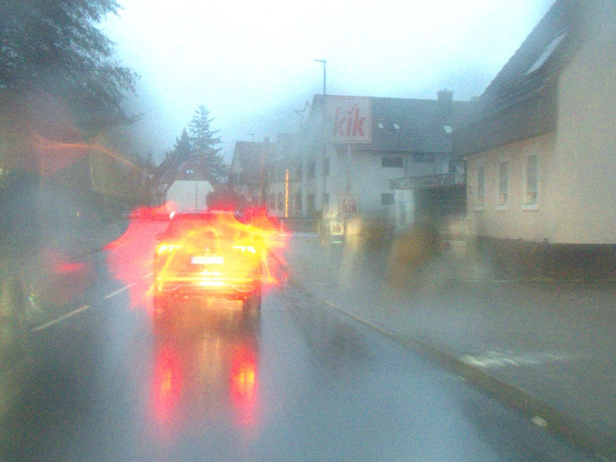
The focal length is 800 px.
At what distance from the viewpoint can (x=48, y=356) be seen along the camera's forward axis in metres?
8.83

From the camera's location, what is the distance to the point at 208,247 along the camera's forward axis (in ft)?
40.8

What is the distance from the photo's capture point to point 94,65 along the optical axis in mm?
25865

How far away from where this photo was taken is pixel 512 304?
13154 mm

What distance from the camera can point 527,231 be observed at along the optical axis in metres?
21.7

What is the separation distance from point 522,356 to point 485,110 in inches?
650

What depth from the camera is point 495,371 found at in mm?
7800

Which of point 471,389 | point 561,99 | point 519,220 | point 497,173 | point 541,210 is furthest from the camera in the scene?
point 497,173

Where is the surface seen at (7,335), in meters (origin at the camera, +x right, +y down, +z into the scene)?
(-3.86, 1.29, 10.13)

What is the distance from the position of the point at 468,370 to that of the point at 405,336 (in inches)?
88.7

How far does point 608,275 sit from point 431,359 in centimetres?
1169

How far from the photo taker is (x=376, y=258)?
23910mm

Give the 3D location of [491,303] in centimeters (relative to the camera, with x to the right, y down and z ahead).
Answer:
(310, 117, 1389)

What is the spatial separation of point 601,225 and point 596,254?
69 centimetres

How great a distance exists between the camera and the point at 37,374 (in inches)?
309

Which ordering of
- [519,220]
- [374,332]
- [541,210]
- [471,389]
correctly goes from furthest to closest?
[519,220] → [541,210] → [374,332] → [471,389]

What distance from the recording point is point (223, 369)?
12418 millimetres

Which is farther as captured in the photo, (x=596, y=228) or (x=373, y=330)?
(x=596, y=228)

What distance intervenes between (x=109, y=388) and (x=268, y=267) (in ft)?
18.1

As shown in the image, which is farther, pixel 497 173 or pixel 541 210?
pixel 497 173

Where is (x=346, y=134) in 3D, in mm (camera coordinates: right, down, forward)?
(1712, -4186, 36532)

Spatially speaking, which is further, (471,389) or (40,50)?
(40,50)

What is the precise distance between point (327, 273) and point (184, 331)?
29.8 ft
